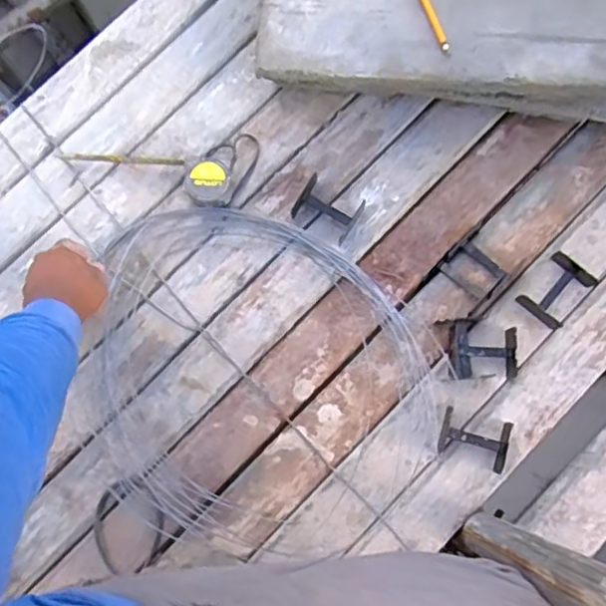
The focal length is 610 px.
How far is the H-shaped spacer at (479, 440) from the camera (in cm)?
74.7
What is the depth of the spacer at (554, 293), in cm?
77.8
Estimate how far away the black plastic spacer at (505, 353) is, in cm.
76.2
